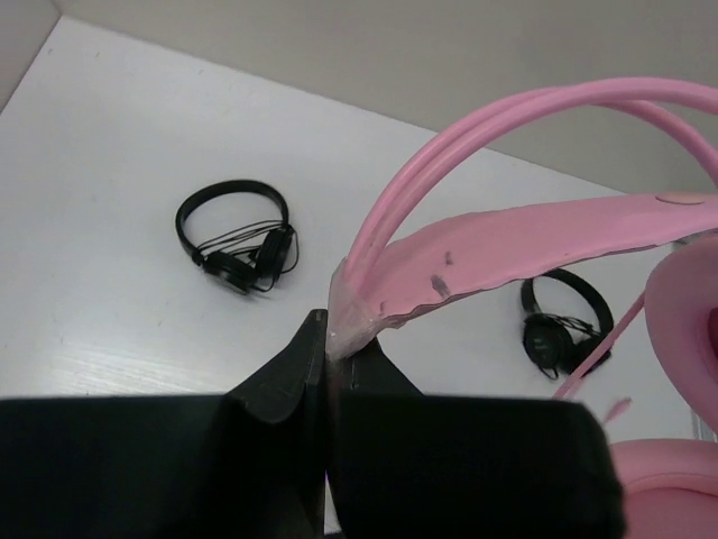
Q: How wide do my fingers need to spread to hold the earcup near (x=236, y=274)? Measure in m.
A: The span of the earcup near (x=236, y=274) from edge to edge is 0.036 meters.
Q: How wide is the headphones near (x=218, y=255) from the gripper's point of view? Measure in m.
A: The span of the headphones near (x=218, y=255) from edge to edge is 0.133 meters.
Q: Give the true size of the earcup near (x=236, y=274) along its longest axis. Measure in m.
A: Measured end to end, the earcup near (x=236, y=274) is approximately 0.065 meters.
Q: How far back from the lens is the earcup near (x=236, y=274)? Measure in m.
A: The earcup near (x=236, y=274) has a depth from the camera of 0.541 meters.
